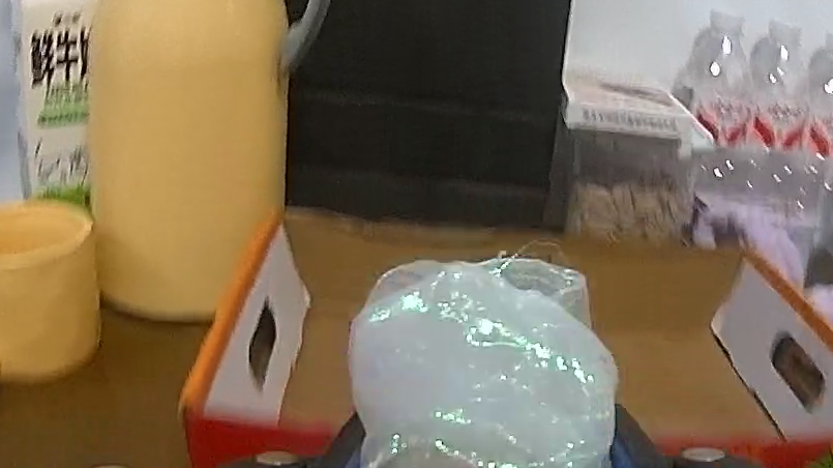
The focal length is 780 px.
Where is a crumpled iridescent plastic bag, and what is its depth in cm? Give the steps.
Position in the image: (487, 391)
Endpoints: (365, 437), (613, 426)
Size in pixels = sqrt((613 - 365)^2 + (437 - 426)^2) = 248 px
Real size ≈ 4.1 cm
Depth = focal length * real size / size in pixels = 780 * 4.1 / 248 = 12.9 cm
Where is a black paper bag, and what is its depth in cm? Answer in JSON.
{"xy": [436, 29], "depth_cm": 57.7}
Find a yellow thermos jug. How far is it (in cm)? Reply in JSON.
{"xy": [187, 122], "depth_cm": 43.5}
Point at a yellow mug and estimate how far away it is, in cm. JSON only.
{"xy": [17, 293], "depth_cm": 36.1}
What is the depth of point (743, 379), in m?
0.486
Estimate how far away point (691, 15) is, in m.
0.690
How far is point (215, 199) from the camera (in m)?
0.457
